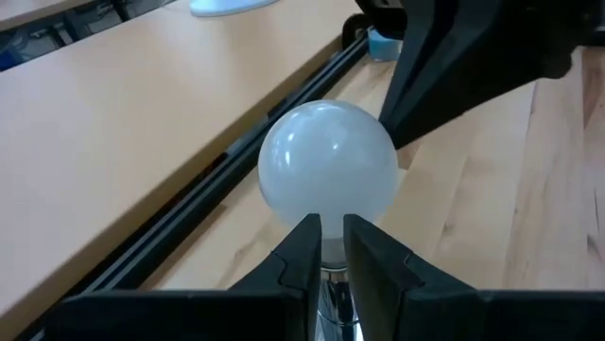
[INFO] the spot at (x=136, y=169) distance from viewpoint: 355 millimeters.
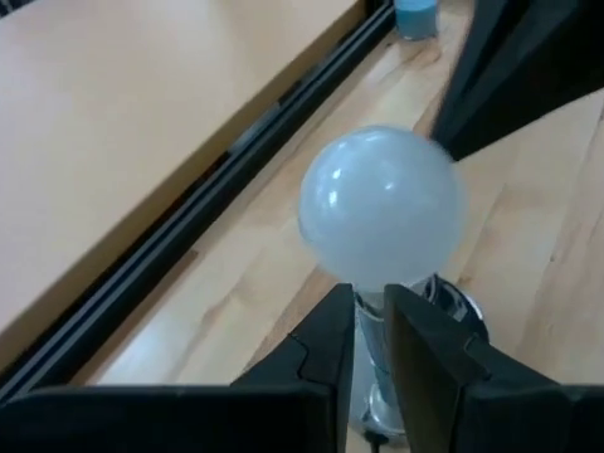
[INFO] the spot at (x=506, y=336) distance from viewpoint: 226 millimeters.
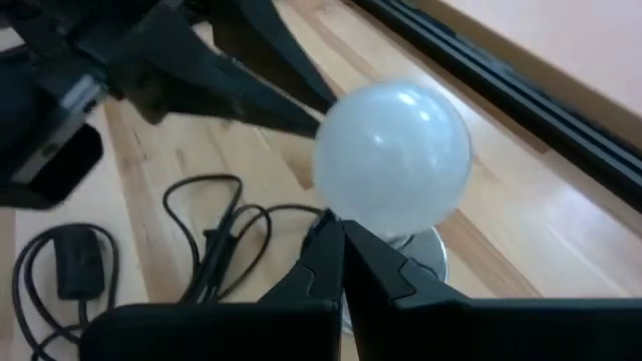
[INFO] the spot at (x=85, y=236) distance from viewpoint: 252 millimeters.
